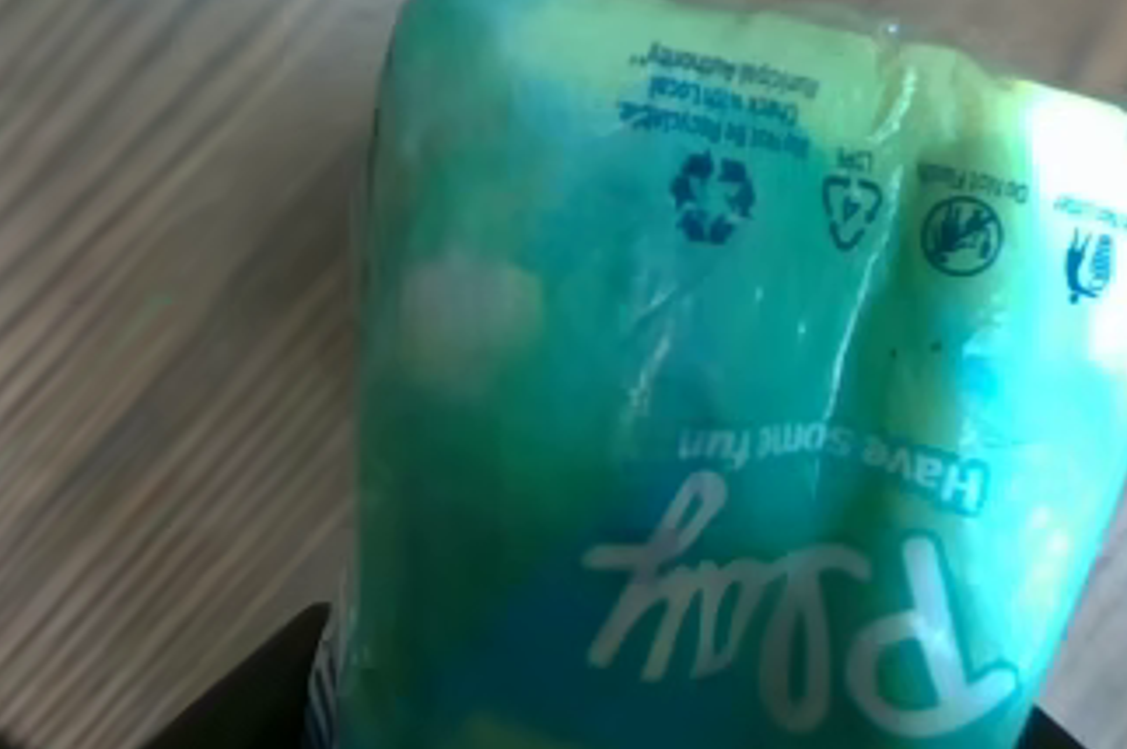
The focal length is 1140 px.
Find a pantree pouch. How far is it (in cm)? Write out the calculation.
Pixel: (785, 278)
Opposite edges: (362, 421), (1110, 503)
Apparent span = √((1110 - 362)² + (503 - 421)²) = 752 px
Actual span ≈ 4.5 cm
Distance = focal length × actual span / apparent span = 1140 × 4.5 / 752 = 6.8 cm
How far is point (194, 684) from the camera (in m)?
0.208
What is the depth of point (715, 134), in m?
0.064
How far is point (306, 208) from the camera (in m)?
0.198
